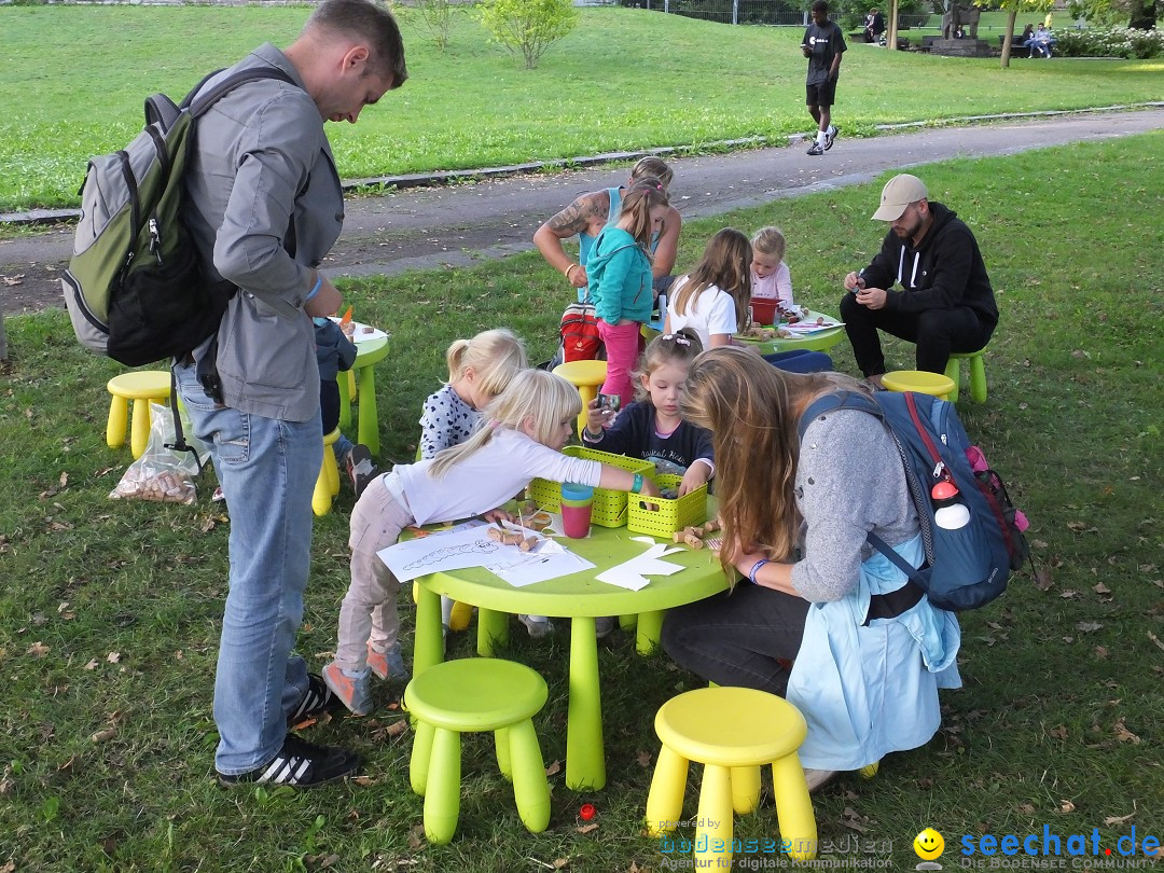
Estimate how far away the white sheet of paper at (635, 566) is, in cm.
334.8
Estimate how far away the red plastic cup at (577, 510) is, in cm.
359.0
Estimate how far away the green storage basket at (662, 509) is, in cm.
361.5
